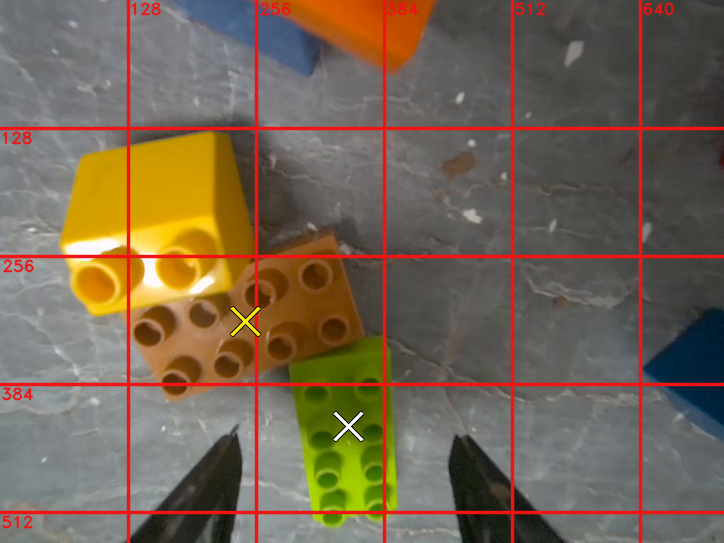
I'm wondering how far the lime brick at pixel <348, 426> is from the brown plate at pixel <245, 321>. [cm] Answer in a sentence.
The segment joining the brown plate at pixel <245, 321> and the lime brick at pixel <348, 426> has a length of 4.6 centimeters.
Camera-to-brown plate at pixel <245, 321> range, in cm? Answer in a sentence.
From the lens, the brown plate at pixel <245, 321> is about 9.2 centimeters away.
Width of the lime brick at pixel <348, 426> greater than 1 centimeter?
yes
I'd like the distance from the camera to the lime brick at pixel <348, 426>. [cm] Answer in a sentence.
In camera coordinates, the lime brick at pixel <348, 426> has a depth of 10.5 centimeters.
